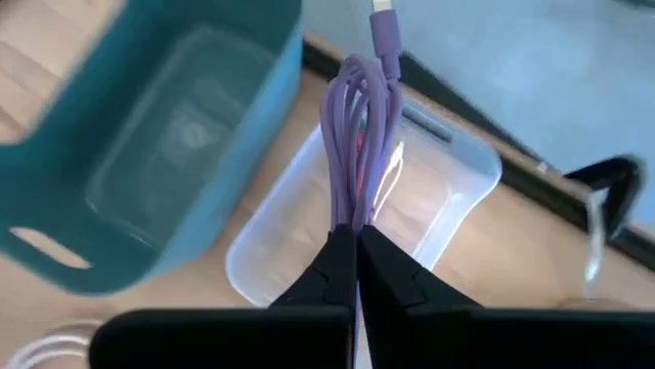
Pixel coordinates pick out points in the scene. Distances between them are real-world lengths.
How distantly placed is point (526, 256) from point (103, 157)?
435 mm

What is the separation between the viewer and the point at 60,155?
309 mm

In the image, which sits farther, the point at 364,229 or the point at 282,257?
the point at 282,257

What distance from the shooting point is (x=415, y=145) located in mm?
338

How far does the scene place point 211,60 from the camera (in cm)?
36.9

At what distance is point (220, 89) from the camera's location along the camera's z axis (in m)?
0.36

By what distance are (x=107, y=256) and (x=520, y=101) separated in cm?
137.2

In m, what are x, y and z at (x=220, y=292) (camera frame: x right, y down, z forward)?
(-0.102, 0.106, 0.321)

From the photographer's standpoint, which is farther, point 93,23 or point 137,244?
point 93,23

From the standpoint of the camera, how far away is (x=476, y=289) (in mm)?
310

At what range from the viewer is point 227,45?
14.62 inches

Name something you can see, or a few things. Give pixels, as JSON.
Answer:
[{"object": "bundled purple USB cable", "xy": [352, 133]}]

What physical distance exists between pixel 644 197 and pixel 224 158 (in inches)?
14.00

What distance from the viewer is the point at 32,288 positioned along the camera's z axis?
1.083 ft

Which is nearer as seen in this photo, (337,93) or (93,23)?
(337,93)

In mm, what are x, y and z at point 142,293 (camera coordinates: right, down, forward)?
(-180, 109, 324)

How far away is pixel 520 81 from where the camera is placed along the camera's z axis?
1.25 metres

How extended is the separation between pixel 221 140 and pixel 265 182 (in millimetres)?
66
